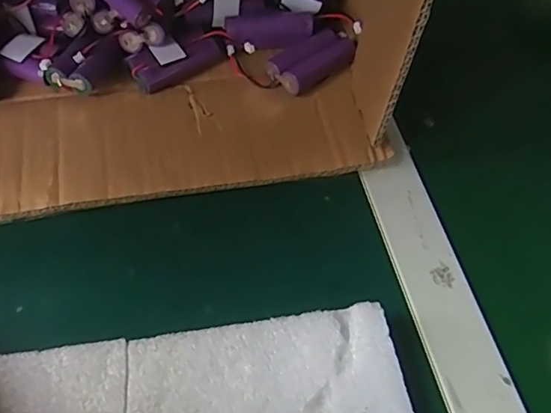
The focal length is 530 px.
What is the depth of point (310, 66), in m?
0.395
